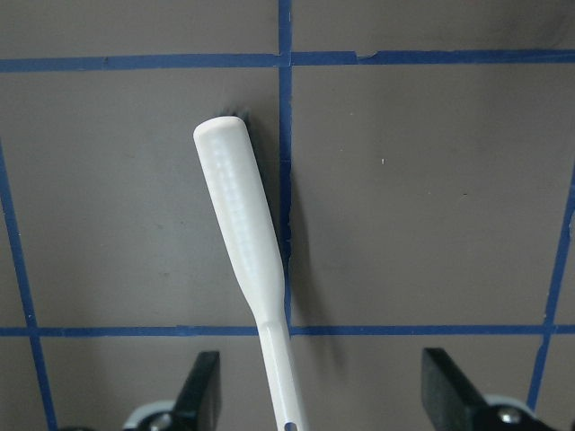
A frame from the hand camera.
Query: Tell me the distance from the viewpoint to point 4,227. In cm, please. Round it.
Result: 36 cm, roughly.
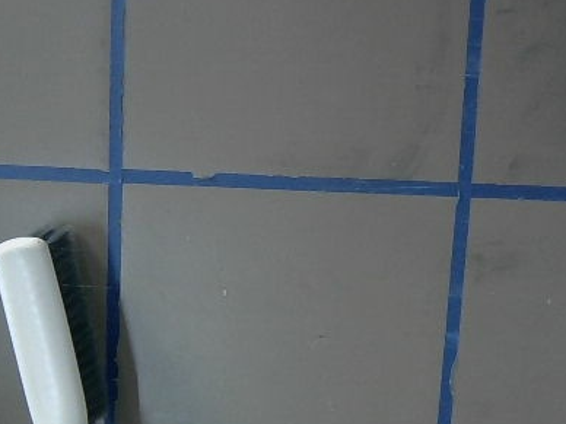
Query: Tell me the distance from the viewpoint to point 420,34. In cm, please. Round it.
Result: 46 cm, roughly.
